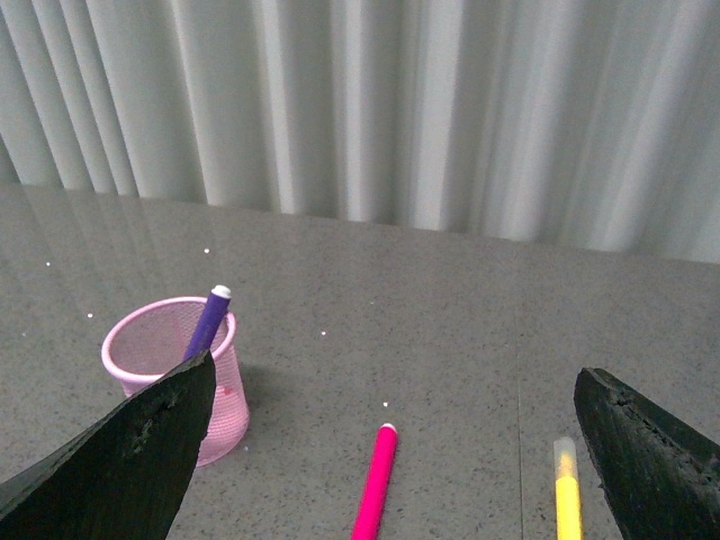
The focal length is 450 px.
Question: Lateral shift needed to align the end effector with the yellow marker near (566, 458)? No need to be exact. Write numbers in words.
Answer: Fourteen centimetres to the right

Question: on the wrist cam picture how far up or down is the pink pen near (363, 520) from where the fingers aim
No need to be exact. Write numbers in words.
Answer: Twenty-one centimetres down

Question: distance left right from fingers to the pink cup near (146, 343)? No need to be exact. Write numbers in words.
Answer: Seventeen centimetres to the left

